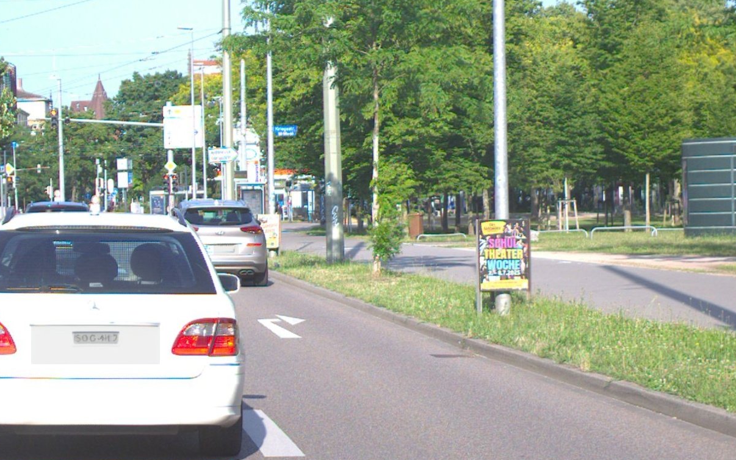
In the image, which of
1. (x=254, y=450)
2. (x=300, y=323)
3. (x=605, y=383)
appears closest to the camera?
(x=254, y=450)

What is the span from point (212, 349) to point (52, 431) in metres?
0.96

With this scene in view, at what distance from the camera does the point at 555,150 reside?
7517 cm

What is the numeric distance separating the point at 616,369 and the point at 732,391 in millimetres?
2292

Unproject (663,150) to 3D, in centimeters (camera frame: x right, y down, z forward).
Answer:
(1059, -282, 7570)

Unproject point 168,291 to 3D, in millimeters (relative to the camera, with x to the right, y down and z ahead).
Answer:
(-1082, 334, 11301)

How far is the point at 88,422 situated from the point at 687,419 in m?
5.44

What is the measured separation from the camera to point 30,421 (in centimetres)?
1103

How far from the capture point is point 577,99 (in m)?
77.7

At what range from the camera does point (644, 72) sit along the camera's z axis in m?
75.5

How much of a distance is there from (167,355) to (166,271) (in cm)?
46

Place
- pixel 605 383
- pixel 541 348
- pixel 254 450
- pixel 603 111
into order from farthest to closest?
pixel 603 111, pixel 541 348, pixel 605 383, pixel 254 450

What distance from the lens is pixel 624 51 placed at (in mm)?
78246

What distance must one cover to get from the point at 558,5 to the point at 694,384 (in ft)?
195

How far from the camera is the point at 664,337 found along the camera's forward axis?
808 inches

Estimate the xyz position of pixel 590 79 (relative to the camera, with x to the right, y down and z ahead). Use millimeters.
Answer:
(7972, -5394, 75476)

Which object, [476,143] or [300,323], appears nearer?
[300,323]

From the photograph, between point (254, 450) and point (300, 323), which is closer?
point (254, 450)

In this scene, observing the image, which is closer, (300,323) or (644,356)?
(644,356)

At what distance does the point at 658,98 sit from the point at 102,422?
216 feet

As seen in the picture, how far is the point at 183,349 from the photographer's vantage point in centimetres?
1118

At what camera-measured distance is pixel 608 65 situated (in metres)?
80.3

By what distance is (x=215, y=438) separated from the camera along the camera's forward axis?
40.2 ft
